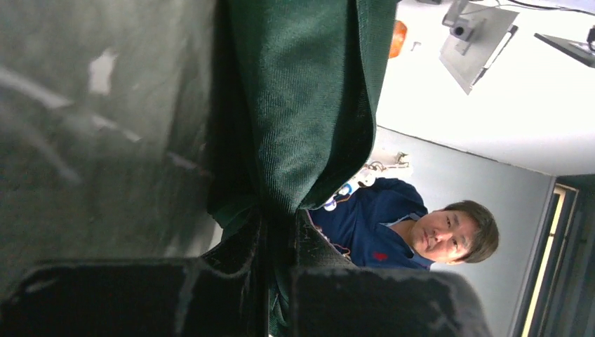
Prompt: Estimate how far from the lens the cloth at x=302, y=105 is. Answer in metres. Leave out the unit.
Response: 0.116

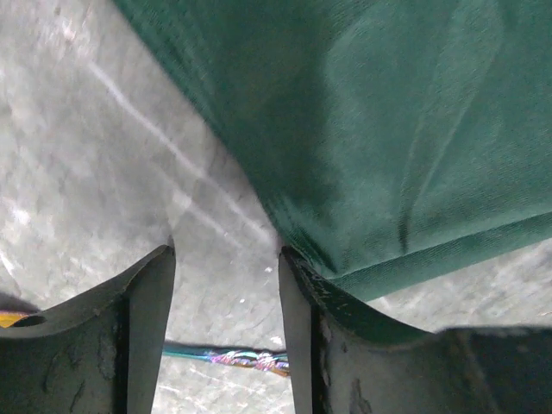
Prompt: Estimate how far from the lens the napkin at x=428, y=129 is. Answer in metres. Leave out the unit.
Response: 0.121

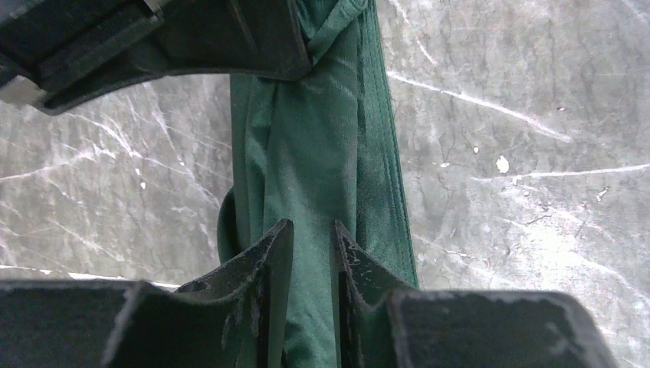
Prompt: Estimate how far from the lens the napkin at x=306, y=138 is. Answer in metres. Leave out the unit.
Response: 0.189

